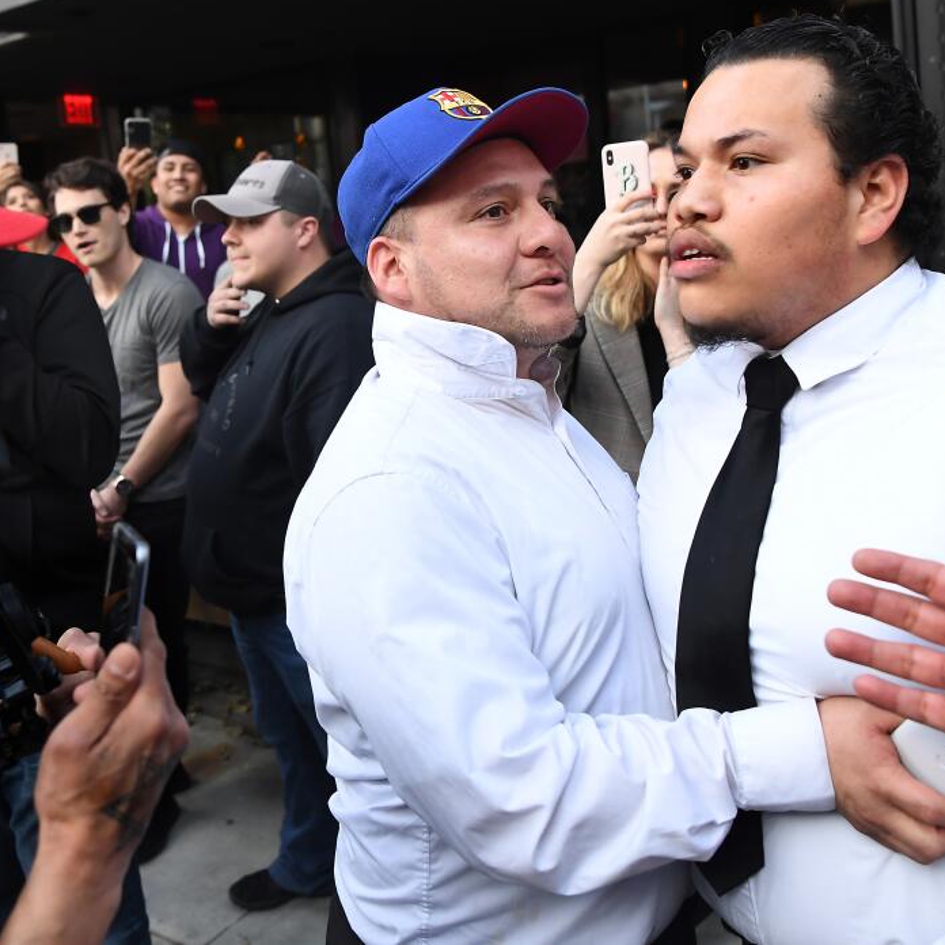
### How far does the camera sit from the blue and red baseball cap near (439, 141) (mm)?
1432

